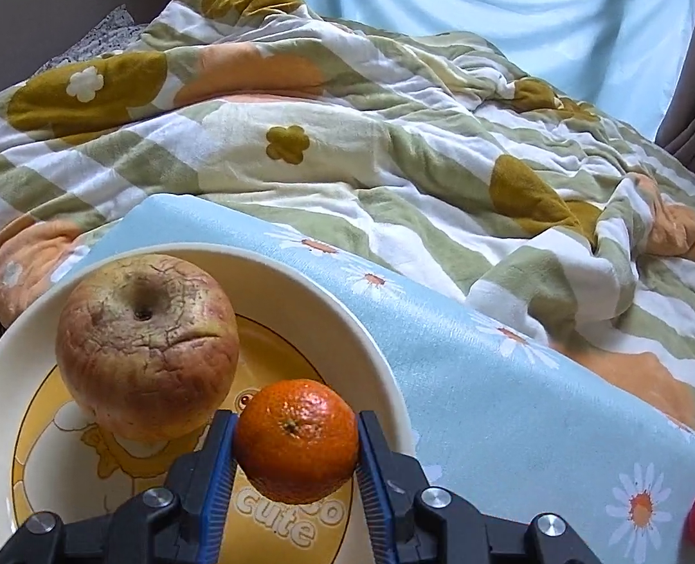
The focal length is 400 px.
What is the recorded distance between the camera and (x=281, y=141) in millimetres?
553

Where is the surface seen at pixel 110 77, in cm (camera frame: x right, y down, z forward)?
(-42.0, -40.2, 57.0)

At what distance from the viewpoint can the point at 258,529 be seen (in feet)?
0.418

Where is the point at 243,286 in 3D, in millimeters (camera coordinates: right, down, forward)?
(-47, 2, 176)

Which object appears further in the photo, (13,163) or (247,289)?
(13,163)

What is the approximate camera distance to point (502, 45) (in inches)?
41.11

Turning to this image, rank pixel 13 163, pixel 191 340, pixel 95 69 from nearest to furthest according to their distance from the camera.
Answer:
pixel 191 340, pixel 13 163, pixel 95 69

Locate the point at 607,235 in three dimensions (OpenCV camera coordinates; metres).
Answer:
(0.351, -0.071, 0.444)

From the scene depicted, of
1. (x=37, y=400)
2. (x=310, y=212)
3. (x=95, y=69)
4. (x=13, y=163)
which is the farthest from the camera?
(x=95, y=69)

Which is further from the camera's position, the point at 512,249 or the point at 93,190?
the point at 93,190

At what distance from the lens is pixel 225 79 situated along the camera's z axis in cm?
61.9

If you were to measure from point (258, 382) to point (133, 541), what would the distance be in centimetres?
11.2

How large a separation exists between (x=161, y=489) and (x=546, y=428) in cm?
17.2

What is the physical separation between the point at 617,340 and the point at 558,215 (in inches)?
7.29

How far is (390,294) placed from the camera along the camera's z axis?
0.213m

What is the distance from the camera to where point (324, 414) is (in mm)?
102

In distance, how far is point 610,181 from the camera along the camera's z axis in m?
0.595

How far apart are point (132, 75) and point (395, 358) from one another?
0.707 meters

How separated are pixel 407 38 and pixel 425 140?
551 millimetres

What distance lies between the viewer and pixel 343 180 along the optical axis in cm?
55.5

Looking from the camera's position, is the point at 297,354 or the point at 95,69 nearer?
the point at 297,354

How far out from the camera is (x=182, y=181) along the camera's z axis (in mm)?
535

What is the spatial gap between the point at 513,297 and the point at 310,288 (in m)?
0.251
